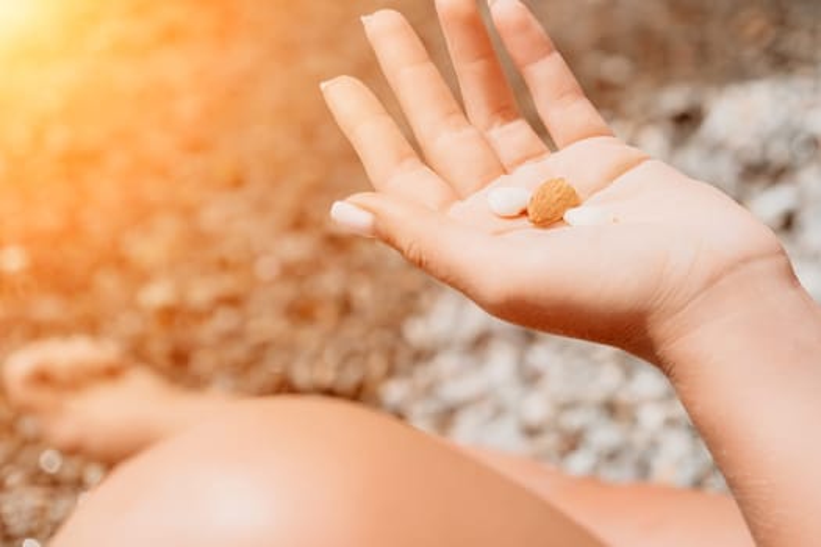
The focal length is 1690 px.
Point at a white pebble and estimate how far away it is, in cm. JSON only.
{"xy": [588, 216], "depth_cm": 60.3}
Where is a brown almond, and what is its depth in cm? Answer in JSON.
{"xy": [552, 202], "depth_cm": 61.1}
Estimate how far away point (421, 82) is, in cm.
67.2
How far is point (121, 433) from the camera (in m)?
0.892
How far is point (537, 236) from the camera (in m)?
0.586
